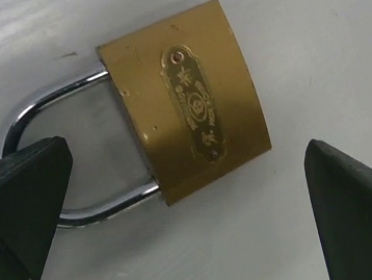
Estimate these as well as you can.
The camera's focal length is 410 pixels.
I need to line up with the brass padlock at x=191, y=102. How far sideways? Right by 0.2 centimeters.
